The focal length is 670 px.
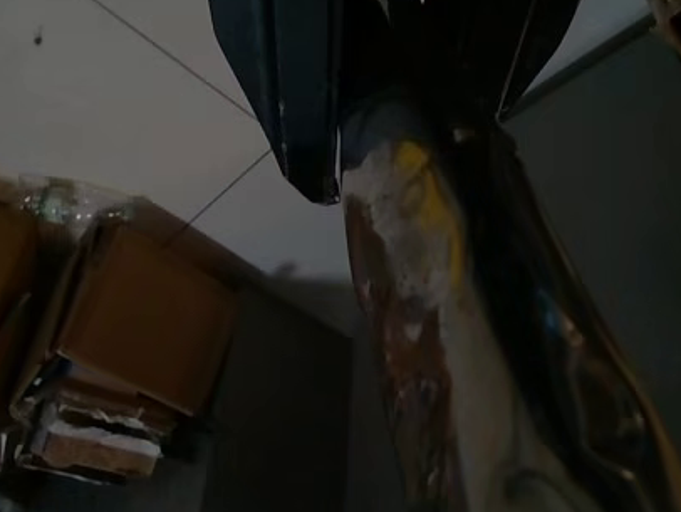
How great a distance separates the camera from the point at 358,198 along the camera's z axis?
6.7cm

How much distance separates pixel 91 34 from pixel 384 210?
37.30 inches

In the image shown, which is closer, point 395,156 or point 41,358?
point 395,156

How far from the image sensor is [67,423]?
1.002 meters

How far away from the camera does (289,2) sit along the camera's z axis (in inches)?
2.55

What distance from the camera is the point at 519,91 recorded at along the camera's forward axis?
8.0cm

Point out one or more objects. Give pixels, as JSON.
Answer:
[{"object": "pale tiled floor", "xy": [31, 73]}, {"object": "paint-smeared broom handle", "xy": [450, 408]}]

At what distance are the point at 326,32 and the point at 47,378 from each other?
1077mm

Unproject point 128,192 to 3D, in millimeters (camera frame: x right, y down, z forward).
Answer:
(-359, -107, 1106)

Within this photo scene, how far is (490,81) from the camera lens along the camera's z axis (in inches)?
3.06

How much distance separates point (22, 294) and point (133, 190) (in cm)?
26.2

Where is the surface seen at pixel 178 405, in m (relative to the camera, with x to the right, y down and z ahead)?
(-0.264, 0.243, 1.063)

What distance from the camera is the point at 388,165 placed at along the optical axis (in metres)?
0.063

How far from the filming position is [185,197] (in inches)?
43.75

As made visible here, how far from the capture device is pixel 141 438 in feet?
3.442

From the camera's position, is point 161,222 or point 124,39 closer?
point 124,39

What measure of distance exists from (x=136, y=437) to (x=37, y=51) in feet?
1.969

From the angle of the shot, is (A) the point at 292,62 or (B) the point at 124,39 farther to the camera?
(B) the point at 124,39
